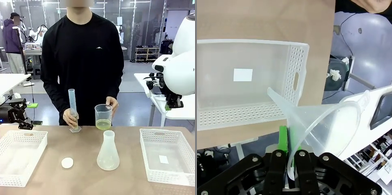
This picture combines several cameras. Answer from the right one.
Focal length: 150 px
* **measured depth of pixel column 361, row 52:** 1793 millimeters.
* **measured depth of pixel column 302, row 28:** 392 millimeters.
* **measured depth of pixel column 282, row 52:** 399 millimeters.
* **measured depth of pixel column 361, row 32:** 1644 millimeters.
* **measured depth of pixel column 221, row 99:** 371 millimeters.
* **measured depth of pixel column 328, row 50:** 475 millimeters.
